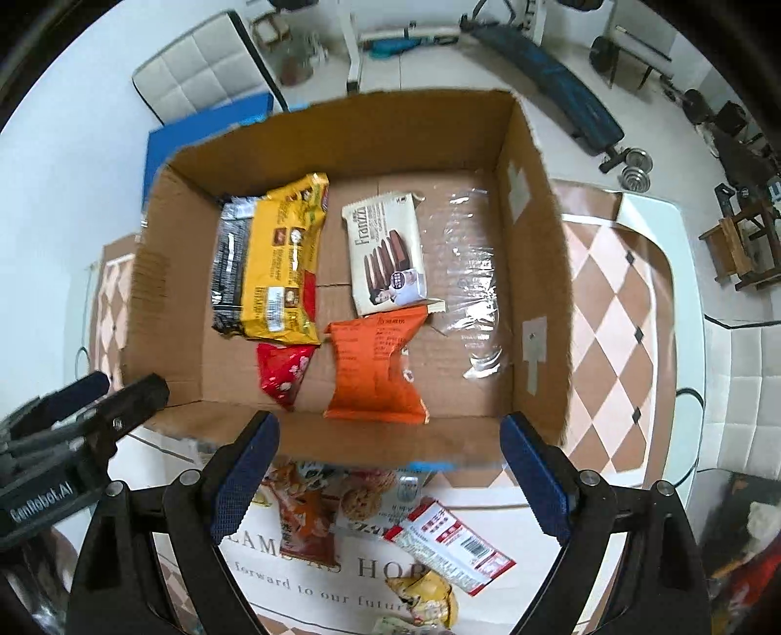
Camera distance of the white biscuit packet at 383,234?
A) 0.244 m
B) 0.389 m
A
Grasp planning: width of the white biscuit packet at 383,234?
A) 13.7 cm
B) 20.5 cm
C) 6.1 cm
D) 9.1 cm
C
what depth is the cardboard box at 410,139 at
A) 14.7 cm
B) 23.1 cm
B
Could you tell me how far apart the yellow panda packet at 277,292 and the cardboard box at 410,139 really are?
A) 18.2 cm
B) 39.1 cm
A
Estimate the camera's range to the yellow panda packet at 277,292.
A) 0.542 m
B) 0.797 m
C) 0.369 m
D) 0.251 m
D
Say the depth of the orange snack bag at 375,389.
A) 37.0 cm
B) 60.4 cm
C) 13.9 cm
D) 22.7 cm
D
